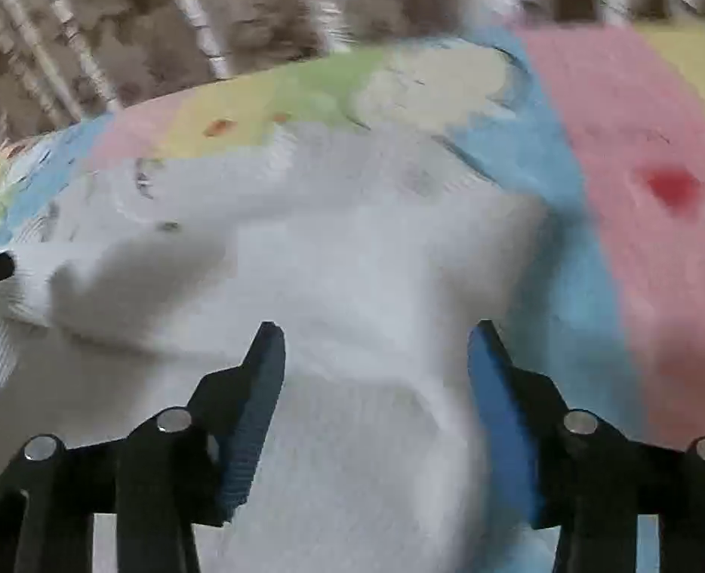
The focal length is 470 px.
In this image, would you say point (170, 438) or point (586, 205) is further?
point (586, 205)

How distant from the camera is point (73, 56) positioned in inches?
26.12

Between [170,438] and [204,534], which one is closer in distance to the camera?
[170,438]

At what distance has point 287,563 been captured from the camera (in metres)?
0.158

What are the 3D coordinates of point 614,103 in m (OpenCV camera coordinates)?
(0.182, -0.121, 0.268)

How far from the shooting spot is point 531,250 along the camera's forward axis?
204 mm

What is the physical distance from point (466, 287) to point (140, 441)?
15.0cm

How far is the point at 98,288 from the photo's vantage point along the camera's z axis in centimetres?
28.7

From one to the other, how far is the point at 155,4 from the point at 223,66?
0.175 m

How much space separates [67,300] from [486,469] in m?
0.286

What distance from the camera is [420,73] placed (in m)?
0.350

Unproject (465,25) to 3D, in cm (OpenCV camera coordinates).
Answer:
(15.5, -35.5, 55.5)

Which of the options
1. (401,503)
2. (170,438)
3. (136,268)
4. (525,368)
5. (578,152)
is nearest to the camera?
(170,438)

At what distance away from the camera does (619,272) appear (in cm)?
19.9

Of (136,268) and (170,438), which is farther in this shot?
(136,268)

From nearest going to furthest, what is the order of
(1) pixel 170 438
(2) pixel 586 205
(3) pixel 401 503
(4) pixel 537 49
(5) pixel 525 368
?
(1) pixel 170 438 < (3) pixel 401 503 < (5) pixel 525 368 < (2) pixel 586 205 < (4) pixel 537 49

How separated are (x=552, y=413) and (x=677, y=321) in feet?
0.466

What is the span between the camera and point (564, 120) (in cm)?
27.2

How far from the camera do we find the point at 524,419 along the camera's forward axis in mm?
82

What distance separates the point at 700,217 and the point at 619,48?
19.8 cm

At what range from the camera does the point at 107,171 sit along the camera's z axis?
37.8 centimetres

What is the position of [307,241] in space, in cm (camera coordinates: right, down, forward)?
(-2.5, -2.5, 26.0)

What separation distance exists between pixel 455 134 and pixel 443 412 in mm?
193
